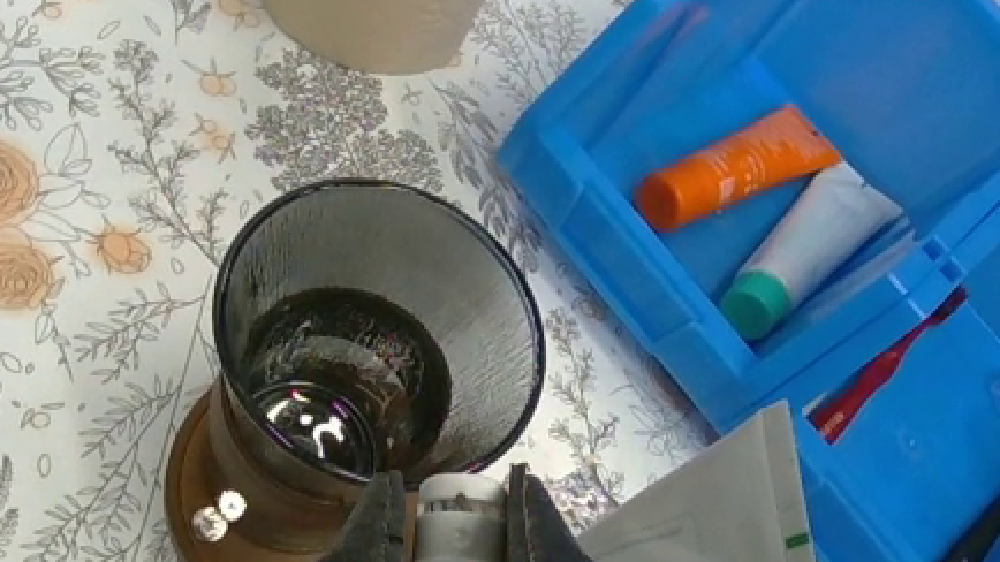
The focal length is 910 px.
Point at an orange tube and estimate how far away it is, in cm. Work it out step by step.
Pixel: (779, 150)
Opposite edges: (722, 141), (745, 197)
Size in the image = √((745 - 722)² + (197 - 141)²) = 61 px
Real size ≈ 3.0 cm
Distance = focal length · real size / size in the image = 910 · 3.0 / 61 = 44.8 cm
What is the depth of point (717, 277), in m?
0.45
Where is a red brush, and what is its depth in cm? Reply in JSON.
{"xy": [835, 415], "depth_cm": 42.7}
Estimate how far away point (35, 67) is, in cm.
36.3
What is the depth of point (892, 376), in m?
0.47
